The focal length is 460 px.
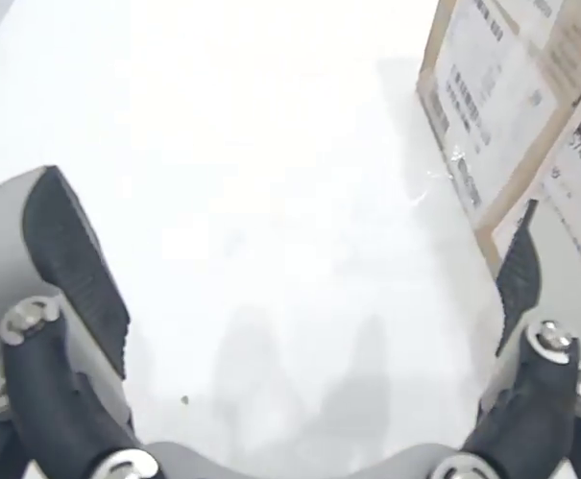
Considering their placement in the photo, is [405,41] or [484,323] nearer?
[484,323]

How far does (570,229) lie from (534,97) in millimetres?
57

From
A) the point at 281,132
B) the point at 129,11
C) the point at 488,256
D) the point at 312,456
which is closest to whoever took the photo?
the point at 312,456

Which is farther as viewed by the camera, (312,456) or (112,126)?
(112,126)

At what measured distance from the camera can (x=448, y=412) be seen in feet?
0.681

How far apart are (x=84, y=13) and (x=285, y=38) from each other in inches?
6.52

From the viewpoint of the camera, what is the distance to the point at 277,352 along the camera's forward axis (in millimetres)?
220

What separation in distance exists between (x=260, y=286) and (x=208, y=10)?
0.247 metres

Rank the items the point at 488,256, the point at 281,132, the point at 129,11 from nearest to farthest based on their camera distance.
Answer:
1. the point at 488,256
2. the point at 281,132
3. the point at 129,11

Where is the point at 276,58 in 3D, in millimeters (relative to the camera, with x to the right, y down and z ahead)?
(-10, -134, 326)

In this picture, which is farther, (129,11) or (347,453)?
(129,11)

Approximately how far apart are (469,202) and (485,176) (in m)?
0.025

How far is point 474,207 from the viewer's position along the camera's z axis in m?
0.248

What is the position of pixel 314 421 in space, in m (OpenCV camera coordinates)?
(0.010, 0.077, 0.205)

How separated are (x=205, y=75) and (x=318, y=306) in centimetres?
18.6

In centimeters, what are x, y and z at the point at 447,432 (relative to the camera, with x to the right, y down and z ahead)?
(6.7, 8.2, 20.4)

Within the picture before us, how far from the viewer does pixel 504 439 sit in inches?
2.76

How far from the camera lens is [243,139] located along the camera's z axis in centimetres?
28.4

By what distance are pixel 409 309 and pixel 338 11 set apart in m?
0.256

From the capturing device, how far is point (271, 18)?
0.350 meters

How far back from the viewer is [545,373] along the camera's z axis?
0.073 meters

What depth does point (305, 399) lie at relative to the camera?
209 millimetres

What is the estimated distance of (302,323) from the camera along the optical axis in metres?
0.226
